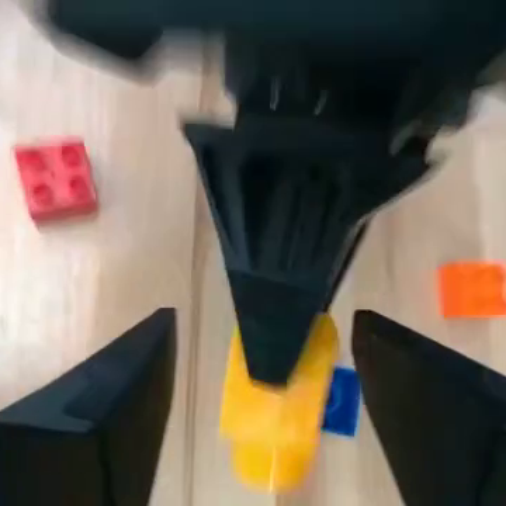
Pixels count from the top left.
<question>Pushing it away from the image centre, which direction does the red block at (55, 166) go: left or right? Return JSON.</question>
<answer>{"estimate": "left"}</answer>
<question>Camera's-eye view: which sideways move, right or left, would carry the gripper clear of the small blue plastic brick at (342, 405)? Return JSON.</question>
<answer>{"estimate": "left"}</answer>
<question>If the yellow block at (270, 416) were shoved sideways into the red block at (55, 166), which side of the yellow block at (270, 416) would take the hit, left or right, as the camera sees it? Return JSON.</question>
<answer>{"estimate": "left"}</answer>
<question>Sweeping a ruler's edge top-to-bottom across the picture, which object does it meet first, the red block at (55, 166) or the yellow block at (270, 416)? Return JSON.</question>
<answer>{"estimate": "the red block"}</answer>
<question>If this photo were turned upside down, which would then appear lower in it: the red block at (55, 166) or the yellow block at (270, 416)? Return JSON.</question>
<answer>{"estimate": "the red block"}</answer>
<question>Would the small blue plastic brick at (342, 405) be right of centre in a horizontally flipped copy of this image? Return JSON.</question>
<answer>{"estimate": "no"}</answer>
